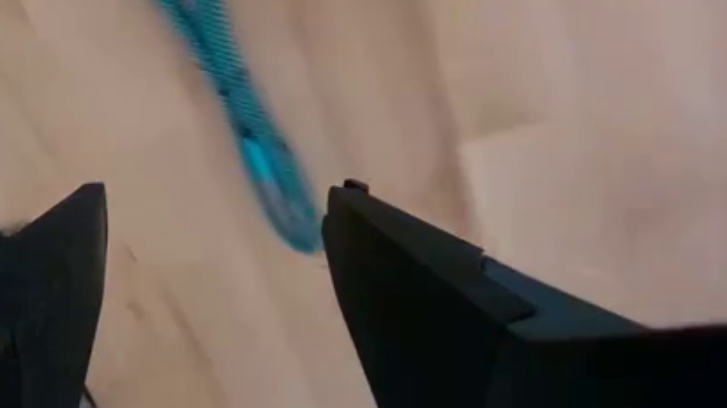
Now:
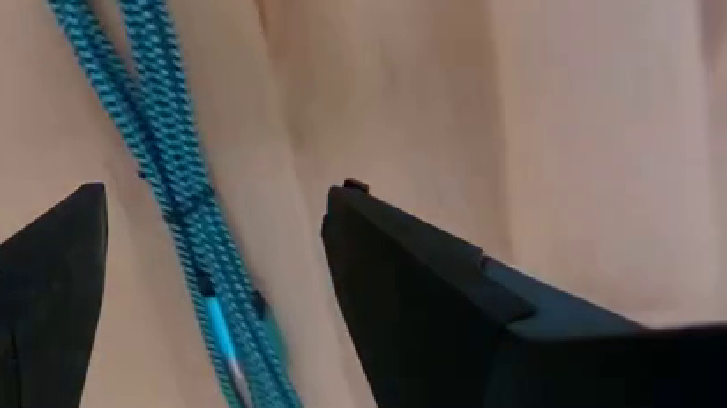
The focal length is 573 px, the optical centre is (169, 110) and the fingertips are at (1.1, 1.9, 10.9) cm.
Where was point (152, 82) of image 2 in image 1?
[203, 5]
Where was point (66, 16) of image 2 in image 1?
out of view
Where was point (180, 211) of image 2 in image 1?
[227, 87]
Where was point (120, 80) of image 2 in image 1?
[180, 5]
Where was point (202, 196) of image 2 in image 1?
[240, 77]
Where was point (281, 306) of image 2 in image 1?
[297, 146]
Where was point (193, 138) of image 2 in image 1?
[232, 39]
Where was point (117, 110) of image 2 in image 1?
[182, 24]
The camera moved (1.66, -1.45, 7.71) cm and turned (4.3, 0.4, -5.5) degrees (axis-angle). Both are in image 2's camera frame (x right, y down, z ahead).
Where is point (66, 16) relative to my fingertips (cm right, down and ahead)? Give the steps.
Same point in image 1: out of view, so can't triangulate
Estimated depth ~ 13.5 cm
Right of the camera = (x - centre x) * depth / focal length = (66 - 169) * 13.5 / 573 = -2.4 cm
Down from the camera = (y - centre y) * depth / focal length = (16 - 110) * 13.5 / 573 = -2.2 cm
Offset = (right, down, depth) - fingertips = (-2.4, -2.2, 13.5) - (1.1, 1.9, 10.9) = (-3.5, -4.1, 2.6) cm
Would closing now pinch that exact spot? no
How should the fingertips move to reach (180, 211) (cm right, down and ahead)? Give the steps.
Same point in image 1: (227, 87)
Lens distortion: small
Without the rotation = (227, 87) rotated by (-4.3, -0.4, 5.5) degrees = (223, 135)
Disparity in y = 135 - 211 = -76 px
Pixels from centre = 135 - 110 = 25 px
Depth = (focal length * move down - pixels from centre * move ahead) / disparity = (573 * (-1.45) - 25 * 7.71) / (-76) = (-830.85 - 192.75) / (-76) = -1023.6 / (-76) = 13.5 cm
Right of the camera = (x - centre x) * depth / focal length = (180 - 169) * 13.5 / 573 = 0.3 cm
Down from the camera = (y - centre y) * depth / focal length = (211 - 110) * 13.5 / 573 = 2.4 cm
Offset = (right, down, depth) - fingertips = (0.3, 2.4, 13.5) - (1.1, 1.9, 10.9) = (-0.8, 0.5, 2.6) cm
Would closing now pinch that exact spot? no
